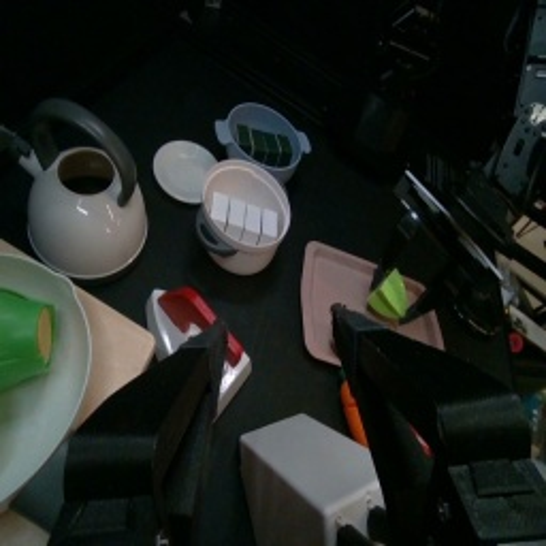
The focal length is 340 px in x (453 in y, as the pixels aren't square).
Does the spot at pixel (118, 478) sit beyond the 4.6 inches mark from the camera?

Nope.

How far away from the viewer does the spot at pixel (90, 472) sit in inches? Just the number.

2.7

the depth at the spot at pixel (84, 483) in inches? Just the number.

2.7

